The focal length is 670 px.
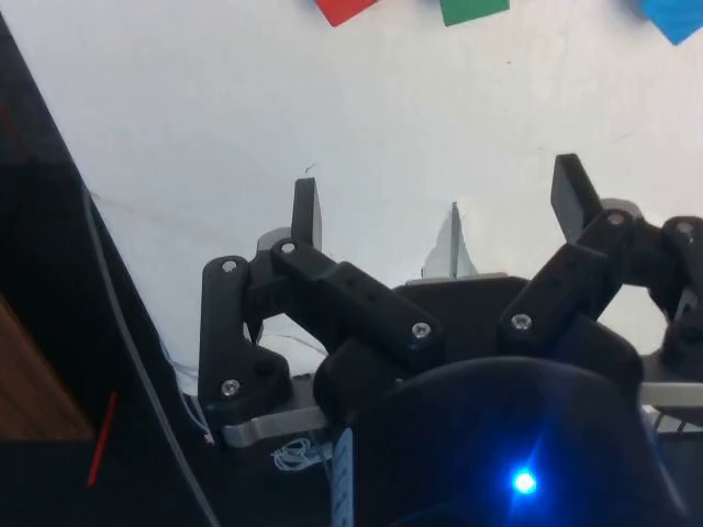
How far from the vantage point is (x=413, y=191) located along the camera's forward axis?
2.263ft

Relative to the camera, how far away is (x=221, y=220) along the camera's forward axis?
724mm

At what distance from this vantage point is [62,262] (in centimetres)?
119.3

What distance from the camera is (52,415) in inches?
42.69

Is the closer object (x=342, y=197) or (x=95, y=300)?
(x=342, y=197)

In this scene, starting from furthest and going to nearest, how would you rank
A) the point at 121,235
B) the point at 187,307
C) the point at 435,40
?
the point at 187,307 → the point at 121,235 → the point at 435,40

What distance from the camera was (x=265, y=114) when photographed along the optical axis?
0.624 metres

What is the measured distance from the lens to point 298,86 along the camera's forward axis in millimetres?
602

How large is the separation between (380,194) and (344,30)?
7.22 inches

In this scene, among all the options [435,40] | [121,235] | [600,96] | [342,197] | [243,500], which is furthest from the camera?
[243,500]

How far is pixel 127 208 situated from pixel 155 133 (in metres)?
0.109

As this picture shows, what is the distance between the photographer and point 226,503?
1135 mm

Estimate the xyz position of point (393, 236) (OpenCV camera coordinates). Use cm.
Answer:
(4.5, -4.3, 73.9)

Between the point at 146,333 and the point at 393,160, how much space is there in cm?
57.5

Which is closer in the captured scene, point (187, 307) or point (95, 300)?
point (187, 307)

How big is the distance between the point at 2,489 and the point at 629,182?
1.058 meters

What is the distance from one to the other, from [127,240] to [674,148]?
22.71 inches

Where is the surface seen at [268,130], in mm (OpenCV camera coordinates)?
(-81, -138, 636)

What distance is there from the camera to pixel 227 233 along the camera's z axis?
0.740 m

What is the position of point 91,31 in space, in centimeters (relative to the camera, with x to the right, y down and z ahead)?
(-22.0, -20.5, 56.6)

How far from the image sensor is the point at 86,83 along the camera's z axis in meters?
0.604

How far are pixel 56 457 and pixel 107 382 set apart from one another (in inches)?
5.67

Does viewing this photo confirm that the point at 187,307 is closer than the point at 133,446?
Yes
